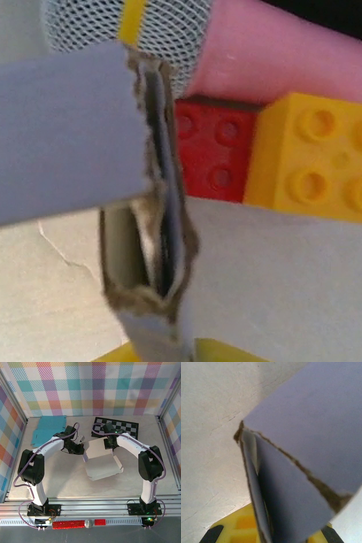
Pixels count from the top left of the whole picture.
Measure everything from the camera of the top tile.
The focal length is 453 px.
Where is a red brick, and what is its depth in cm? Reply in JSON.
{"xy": [212, 151], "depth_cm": 15.3}
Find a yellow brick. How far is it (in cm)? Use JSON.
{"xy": [332, 156], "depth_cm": 11.7}
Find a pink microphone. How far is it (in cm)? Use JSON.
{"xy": [298, 41], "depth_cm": 13.8}
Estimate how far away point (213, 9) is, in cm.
12.9
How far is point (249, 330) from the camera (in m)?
0.18
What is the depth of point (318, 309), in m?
0.18
